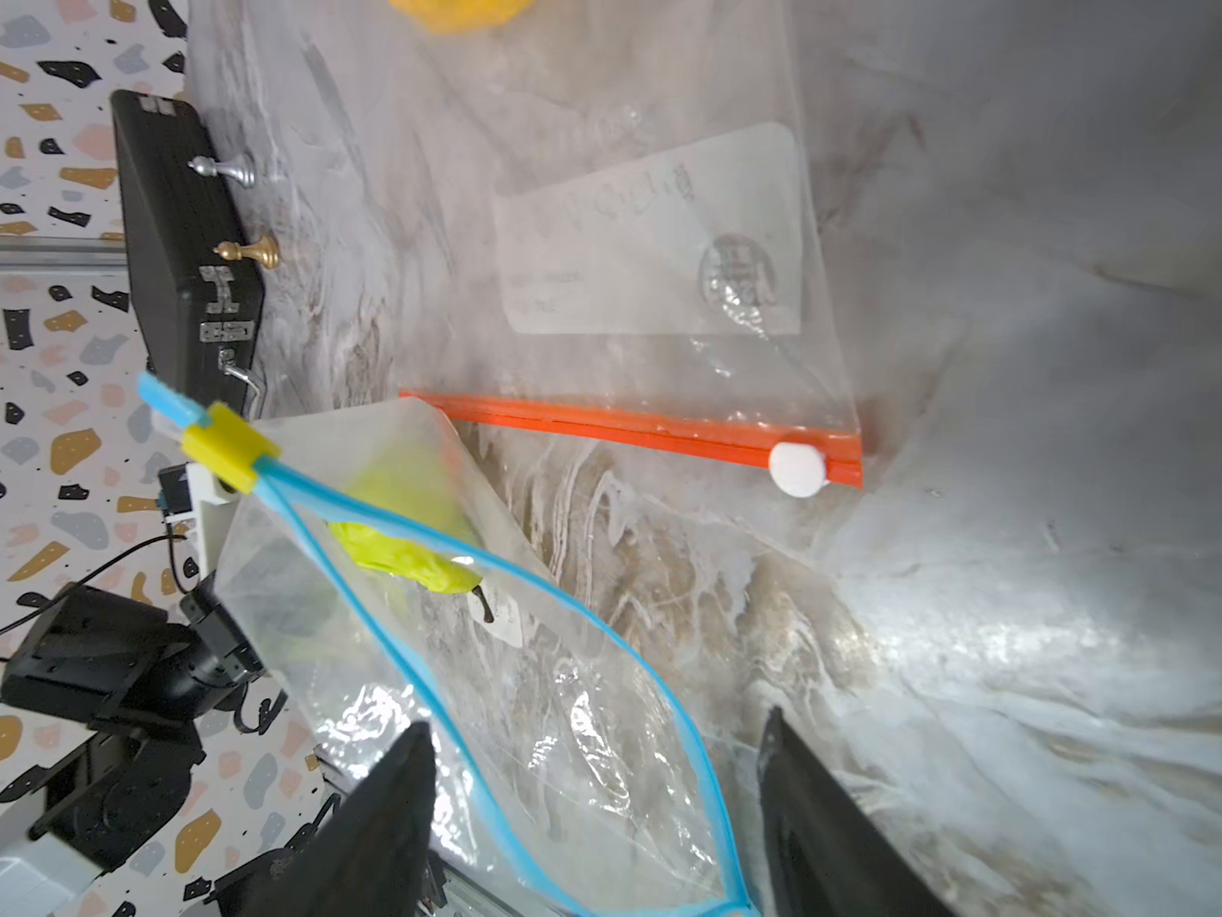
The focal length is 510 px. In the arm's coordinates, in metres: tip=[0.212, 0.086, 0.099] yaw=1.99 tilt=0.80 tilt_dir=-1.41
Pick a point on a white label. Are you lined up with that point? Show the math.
White label: at (657, 246)
Where the gripper would land if lowered straight down: (810, 573)
Gap right in the image ~ -0.061 m
Gap up in the image ~ 0.091 m
Image right, in the arm's axes = (cos(yaw), sin(yaw)) = (cos(1.99), sin(1.99)) = (-0.407, 0.913)
Image up, in the arm's axes = (-sin(yaw), cos(yaw)) = (-0.913, -0.407)
Move = gap right * image right + gap up * image up = -0.061 * (-0.407, 0.913) + 0.091 * (-0.913, -0.407) = (-0.058, -0.093) m
Goal = tip + move = (0.212, 0.086) + (-0.058, -0.093) = (0.154, -0.007) m
Distance to move = sqrt((-0.058)**2 + (-0.093)**2) = 0.110 m
Lined up (within 0.02 m)? 0.110 >= 0.02, so no
